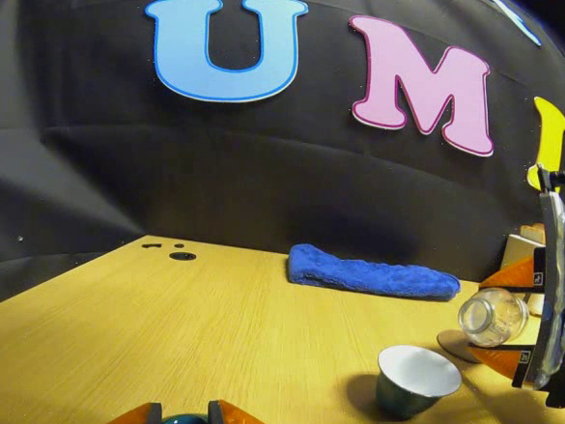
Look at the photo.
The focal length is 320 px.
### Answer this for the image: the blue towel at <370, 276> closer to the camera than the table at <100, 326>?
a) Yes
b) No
b

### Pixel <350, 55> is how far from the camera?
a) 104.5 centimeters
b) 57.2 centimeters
b

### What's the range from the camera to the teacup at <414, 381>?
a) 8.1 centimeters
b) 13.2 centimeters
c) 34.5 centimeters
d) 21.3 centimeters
d

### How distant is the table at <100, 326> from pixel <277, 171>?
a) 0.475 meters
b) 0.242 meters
a

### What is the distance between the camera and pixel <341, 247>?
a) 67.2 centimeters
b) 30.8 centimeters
a

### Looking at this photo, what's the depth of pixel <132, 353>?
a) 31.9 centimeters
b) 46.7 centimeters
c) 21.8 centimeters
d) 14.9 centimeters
c

